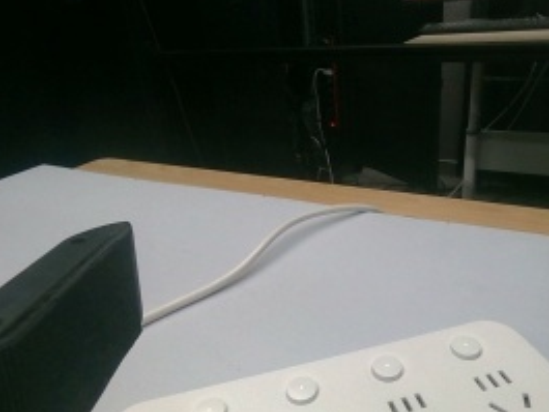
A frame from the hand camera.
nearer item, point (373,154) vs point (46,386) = point (46,386)
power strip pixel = (349,396)
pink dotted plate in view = nope
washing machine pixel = no washing machine in this image
